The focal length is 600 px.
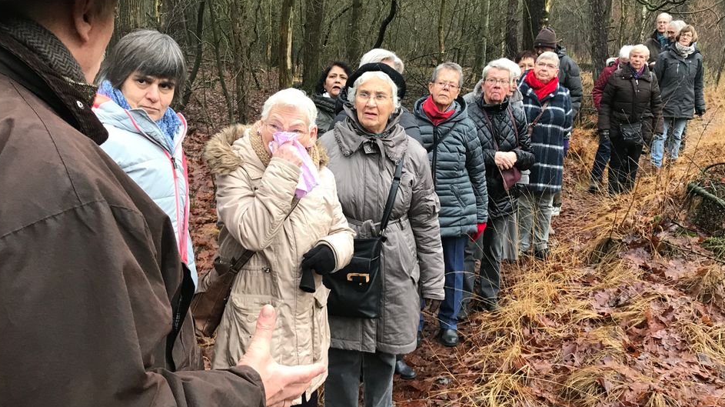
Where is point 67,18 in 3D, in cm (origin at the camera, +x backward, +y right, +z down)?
(-116, -57, -36)

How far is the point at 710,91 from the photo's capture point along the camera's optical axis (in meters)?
14.9

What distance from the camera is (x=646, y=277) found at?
5061 mm

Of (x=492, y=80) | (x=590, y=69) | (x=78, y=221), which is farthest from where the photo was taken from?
(x=590, y=69)

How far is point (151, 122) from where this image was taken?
105 inches

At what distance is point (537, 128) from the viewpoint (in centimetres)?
609

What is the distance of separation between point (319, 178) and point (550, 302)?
8.87 feet

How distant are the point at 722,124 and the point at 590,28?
10.9 feet

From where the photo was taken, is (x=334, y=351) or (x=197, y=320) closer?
(x=197, y=320)

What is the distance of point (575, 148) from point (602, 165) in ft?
3.76

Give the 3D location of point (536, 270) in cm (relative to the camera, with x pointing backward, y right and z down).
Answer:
(-565, 163, 63)

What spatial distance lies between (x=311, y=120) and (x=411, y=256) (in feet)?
3.55

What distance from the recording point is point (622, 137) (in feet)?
25.4

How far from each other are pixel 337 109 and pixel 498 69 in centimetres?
151

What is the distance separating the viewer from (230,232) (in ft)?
8.99

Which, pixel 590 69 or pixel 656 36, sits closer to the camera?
pixel 656 36

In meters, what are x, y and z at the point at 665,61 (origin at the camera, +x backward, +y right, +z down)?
(-9.24, 4.68, -2.20)

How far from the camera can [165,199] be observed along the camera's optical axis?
2685 mm

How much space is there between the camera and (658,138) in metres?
8.34

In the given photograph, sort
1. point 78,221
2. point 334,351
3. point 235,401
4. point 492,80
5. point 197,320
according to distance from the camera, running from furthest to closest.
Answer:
point 492,80 → point 334,351 → point 197,320 → point 235,401 → point 78,221

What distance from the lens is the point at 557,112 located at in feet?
19.8

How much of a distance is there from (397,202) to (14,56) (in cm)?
254

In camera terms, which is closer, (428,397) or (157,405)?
(157,405)
